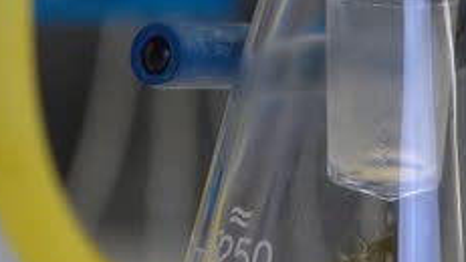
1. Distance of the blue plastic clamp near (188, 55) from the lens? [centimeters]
25.5 cm
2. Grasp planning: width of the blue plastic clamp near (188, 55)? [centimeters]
0.9 cm
